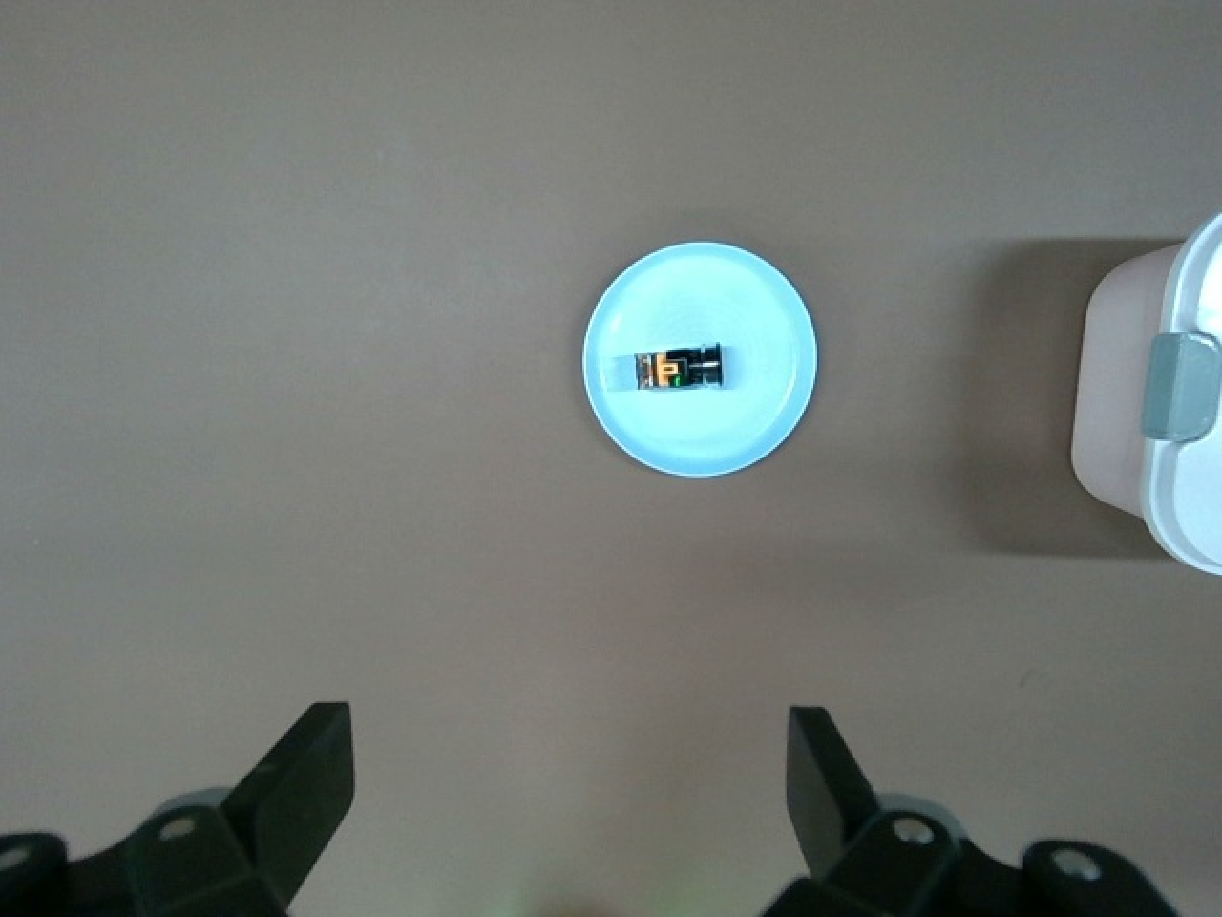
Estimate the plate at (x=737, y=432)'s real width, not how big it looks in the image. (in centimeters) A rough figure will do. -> 19 cm
